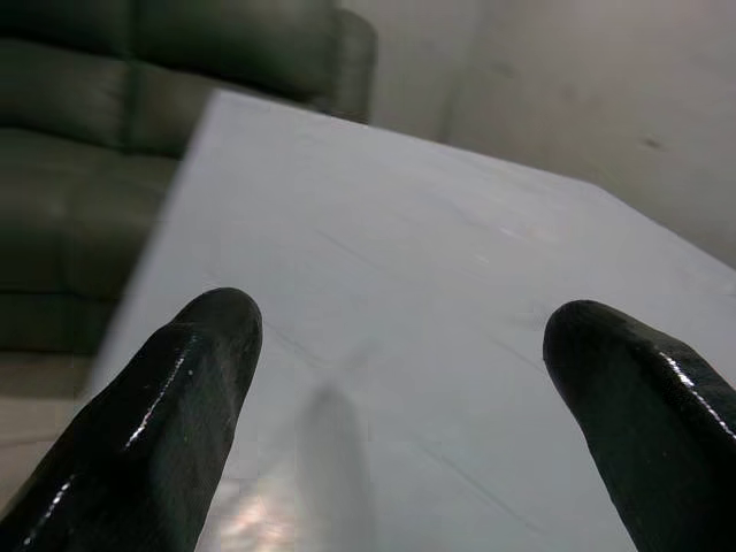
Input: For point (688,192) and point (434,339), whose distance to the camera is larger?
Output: Point (688,192), by depth.
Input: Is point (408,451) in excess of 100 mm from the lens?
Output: yes
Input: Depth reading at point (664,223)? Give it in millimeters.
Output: About 933 mm.
